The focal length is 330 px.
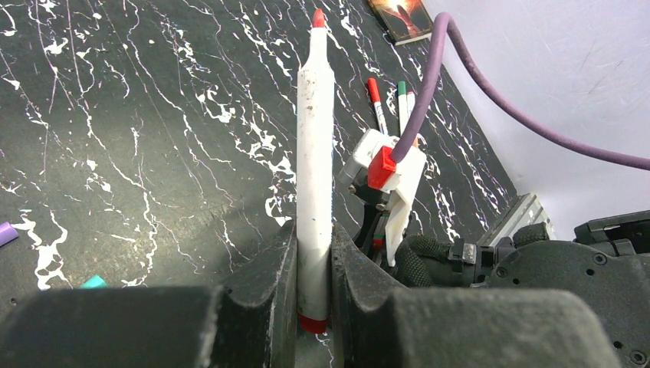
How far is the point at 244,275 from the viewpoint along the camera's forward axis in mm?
85

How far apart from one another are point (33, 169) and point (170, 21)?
8.12 inches

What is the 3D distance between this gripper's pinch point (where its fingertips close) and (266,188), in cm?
20.9

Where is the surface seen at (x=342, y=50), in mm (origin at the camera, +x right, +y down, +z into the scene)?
(36, -210, 508)

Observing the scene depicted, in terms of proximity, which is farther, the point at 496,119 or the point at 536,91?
the point at 496,119

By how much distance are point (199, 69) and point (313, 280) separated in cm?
31.5

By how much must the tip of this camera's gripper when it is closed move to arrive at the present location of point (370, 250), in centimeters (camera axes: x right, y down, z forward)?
(3.7, 2.4, 7.7)

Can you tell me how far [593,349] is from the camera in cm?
3.0

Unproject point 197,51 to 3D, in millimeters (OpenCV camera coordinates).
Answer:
(-133, -148, 360)

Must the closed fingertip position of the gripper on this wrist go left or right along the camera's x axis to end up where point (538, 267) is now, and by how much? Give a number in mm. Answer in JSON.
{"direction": "right", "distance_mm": 100}

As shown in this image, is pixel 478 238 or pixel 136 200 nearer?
pixel 136 200

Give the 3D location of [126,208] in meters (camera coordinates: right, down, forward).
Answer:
(-0.158, 0.018, 0.270)

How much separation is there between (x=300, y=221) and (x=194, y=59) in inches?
12.23

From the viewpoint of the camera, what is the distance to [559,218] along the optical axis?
695 millimetres

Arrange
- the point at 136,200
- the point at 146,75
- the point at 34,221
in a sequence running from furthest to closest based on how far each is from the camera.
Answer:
the point at 146,75 → the point at 136,200 → the point at 34,221

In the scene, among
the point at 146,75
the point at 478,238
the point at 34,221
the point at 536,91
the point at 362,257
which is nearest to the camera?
the point at 362,257

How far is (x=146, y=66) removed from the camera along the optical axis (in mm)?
322

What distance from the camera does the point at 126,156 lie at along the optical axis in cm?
28.4

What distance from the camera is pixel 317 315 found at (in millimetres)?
113

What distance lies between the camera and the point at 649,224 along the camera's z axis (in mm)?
181

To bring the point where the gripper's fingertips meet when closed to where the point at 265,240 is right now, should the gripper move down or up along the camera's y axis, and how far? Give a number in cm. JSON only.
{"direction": "down", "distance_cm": 3.4}

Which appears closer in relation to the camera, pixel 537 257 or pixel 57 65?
pixel 537 257

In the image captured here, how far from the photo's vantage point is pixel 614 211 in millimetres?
622

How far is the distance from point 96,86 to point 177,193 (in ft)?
0.39

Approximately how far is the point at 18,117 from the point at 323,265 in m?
0.28

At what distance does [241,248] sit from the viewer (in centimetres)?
31.3

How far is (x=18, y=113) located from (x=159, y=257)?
0.15 m
